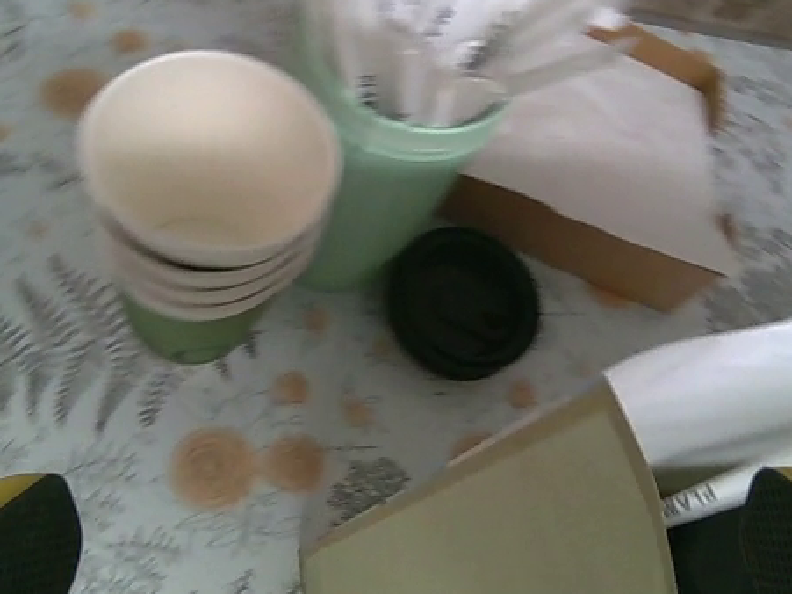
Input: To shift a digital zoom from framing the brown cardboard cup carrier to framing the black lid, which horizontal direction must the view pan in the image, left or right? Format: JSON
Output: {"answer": "left"}
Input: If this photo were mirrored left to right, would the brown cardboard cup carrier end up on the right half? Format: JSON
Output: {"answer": "no"}
